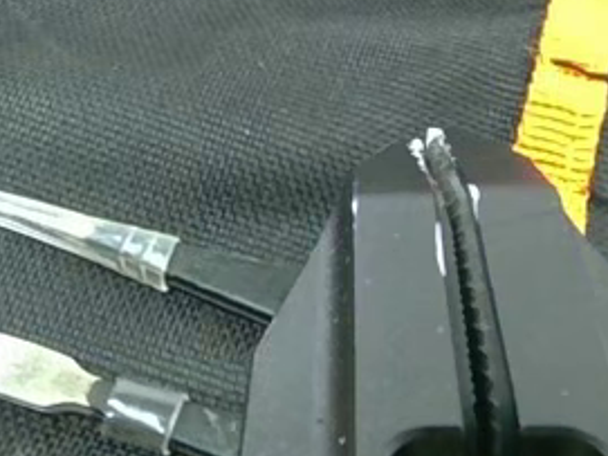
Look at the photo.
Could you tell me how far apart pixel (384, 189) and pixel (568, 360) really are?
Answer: Straight-line distance, pixel (384, 189) to pixel (568, 360): 2.8 centimeters.
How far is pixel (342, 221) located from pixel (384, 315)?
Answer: Measured point to point, pixel (342, 221) and pixel (384, 315) are 1.9 centimeters apart.
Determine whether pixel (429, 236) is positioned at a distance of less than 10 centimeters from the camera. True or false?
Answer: true
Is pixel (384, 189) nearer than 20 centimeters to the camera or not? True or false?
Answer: true
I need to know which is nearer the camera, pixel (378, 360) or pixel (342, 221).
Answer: Of the two, pixel (378, 360) and pixel (342, 221), the one nearest the camera is pixel (378, 360).
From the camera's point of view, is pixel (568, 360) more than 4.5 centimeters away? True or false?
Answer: true
